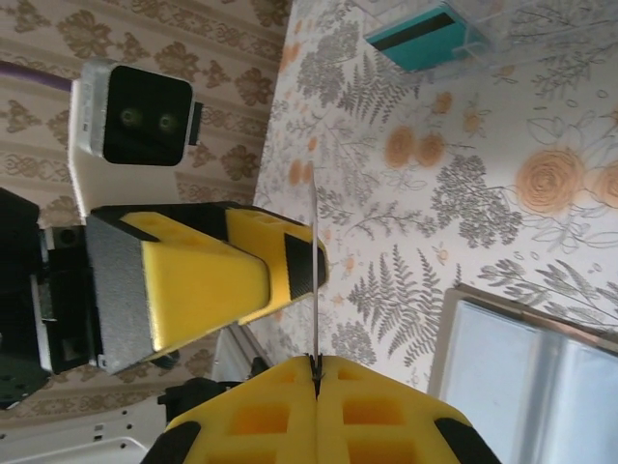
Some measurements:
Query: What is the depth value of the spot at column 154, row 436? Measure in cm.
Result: Around 40 centimetres.
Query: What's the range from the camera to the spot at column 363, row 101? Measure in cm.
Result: Around 41 centimetres.
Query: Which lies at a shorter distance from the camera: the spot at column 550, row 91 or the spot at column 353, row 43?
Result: The spot at column 550, row 91.
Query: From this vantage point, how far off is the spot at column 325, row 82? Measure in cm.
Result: Around 49 centimetres.
